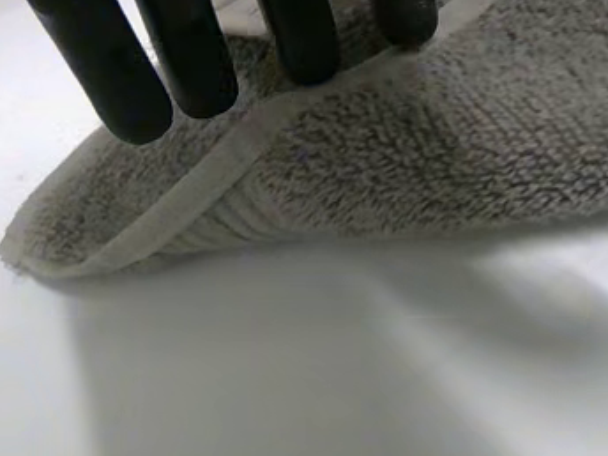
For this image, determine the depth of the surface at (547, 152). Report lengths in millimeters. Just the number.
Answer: 166
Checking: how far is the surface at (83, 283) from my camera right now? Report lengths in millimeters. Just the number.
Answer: 216
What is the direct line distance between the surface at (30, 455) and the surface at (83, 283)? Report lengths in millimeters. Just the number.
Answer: 54
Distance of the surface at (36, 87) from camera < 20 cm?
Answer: No.
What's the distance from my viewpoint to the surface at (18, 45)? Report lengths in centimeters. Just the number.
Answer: 39.1
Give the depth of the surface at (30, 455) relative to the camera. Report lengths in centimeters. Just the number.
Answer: 17.9
